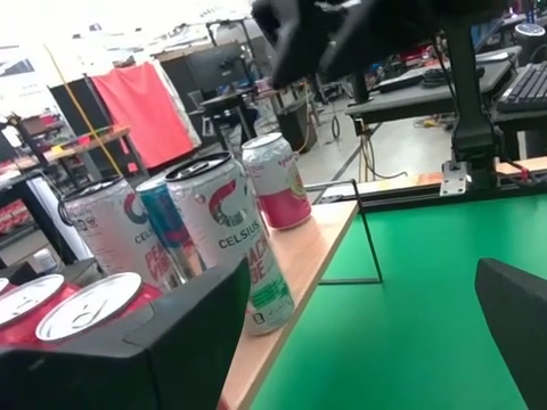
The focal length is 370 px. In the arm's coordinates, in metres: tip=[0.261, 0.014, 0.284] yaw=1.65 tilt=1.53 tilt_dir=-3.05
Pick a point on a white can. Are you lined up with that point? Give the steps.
White can: pixel (105, 210)
Going straight down, the gripper lands: below the image
Offset right in the image ≈ -0.219 m
Offset up in the image ≈ 0.204 m
Image right, in the arm's axes = (cos(yaw), sin(yaw)) = (cos(1.65), sin(1.65)) = (-0.079, 0.997)
Image up, in the arm's axes = (-sin(yaw), cos(yaw)) = (-0.997, -0.079)
Move = offset right * image right + offset up * image up = -0.219 * (-0.079, 0.997) + 0.204 * (-0.997, -0.079) = (-0.186, -0.234) m
New position = tip + move = (0.261, 0.014) + (-0.186, -0.234) = (0.075, -0.220) m
Length of the move = sqrt((-0.186)^2 + (-0.234)^2) = 0.299 m
Lined up (within 0.02 m)? 0.299 >= 0.02, so no
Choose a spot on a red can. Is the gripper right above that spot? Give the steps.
Red can: pixel (117, 294)
Going straight down, the gripper lands: below the image
Offset right in the image ≈ -0.139 m
Offset up in the image ≈ 0.076 m
Image right, in the arm's axes = (cos(yaw), sin(yaw)) = (cos(1.65), sin(1.65)) = (-0.079, 0.997)
Image up, in the arm's axes = (-sin(yaw), cos(yaw)) = (-0.997, -0.079)
Move = offset right * image right + offset up * image up = -0.139 * (-0.079, 0.997) + 0.076 * (-0.997, -0.079) = (-0.065, -0.145) m
New position = tip + move = (0.261, 0.014) + (-0.065, -0.145) = (0.196, -0.131) m
Length of the move = sqrt((-0.065)^2 + (-0.145)^2) = 0.159 m
Lined up (within 0.02 m)? 0.159 >= 0.02, so no
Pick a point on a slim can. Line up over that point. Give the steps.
Slim can: pixel (214, 199)
Going straight down, the gripper lands: below the image
Offset right in the image ≈ -0.105 m
Offset up in the image ≈ 0.167 m
Image right, in the arm's axes = (cos(yaw), sin(yaw)) = (cos(1.65), sin(1.65)) = (-0.079, 0.997)
Image up, in the arm's axes = (-sin(yaw), cos(yaw)) = (-0.997, -0.079)
Move = offset right * image right + offset up * image up = -0.105 * (-0.079, 0.997) + 0.167 * (-0.997, -0.079) = (-0.158, -0.118) m
New position = tip + move = (0.261, 0.014) + (-0.158, -0.118) = (0.103, -0.104) m
Length of the move = sqrt((-0.158)^2 + (-0.118)^2) = 0.197 m
Lined up before moving (within 0.02 m)? 0.197 >= 0.02, so no
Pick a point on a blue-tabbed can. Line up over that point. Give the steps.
Blue-tabbed can: pixel (165, 220)
Going straight down, the gripper lands: below the image
Offset right in the image ≈ -0.200 m
Offset up in the image ≈ 0.253 m
Image right, in the arm's axes = (cos(yaw), sin(yaw)) = (cos(1.65), sin(1.65)) = (-0.079, 0.997)
Image up, in the arm's axes = (-sin(yaw), cos(yaw)) = (-0.997, -0.079)
Move = offset right * image right + offset up * image up = -0.200 * (-0.079, 0.997) + 0.253 * (-0.997, -0.079) = (-0.236, -0.219) m
New position = tip + move = (0.261, 0.014) + (-0.236, -0.219) = (0.025, -0.205) m
Length of the move = sqrt((-0.236)^2 + (-0.219)^2) = 0.322 m
Lined up before moving (within 0.02 m)? 0.322 >= 0.02, so no
